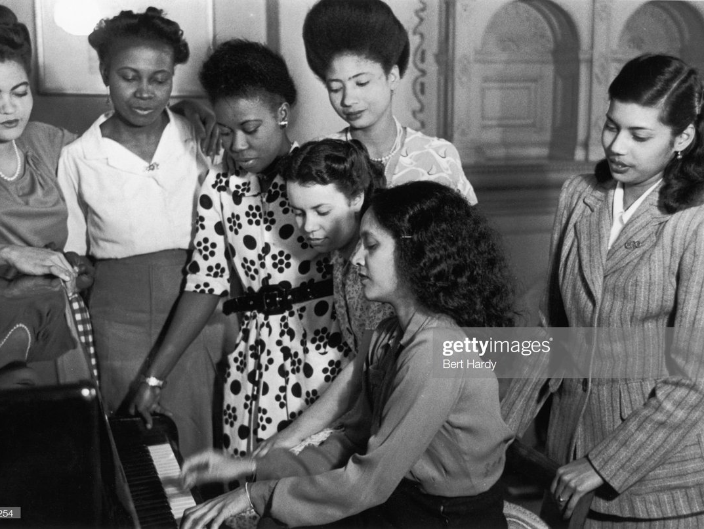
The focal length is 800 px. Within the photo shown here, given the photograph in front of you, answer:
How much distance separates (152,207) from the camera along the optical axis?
1623 mm

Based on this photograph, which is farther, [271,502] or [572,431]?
[572,431]

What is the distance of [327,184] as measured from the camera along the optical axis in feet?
4.50

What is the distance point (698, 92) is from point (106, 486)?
3.67 feet

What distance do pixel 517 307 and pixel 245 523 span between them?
2.30 feet

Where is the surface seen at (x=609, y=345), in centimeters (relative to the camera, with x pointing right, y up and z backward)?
(46, -15, -144)

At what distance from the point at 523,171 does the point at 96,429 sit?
3.40 feet

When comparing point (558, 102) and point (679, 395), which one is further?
point (558, 102)

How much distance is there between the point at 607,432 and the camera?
146cm

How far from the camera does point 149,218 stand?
1.62m

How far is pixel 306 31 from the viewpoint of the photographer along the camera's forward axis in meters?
1.56

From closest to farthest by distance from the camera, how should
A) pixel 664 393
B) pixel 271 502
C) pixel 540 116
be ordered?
1. pixel 271 502
2. pixel 664 393
3. pixel 540 116

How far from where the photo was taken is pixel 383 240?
120cm

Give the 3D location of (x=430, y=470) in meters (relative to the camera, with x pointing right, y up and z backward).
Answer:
(0.12, -0.32, -1.24)

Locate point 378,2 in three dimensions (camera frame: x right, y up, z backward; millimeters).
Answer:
(53, 511, -1566)

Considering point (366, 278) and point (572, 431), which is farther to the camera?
point (572, 431)

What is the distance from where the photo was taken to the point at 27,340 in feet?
4.38

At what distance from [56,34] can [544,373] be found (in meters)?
1.14

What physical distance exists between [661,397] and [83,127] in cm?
119

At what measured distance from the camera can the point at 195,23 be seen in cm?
157

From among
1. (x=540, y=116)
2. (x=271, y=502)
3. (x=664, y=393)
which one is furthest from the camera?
(x=540, y=116)

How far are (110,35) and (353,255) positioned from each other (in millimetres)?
682

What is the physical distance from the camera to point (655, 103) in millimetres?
1319
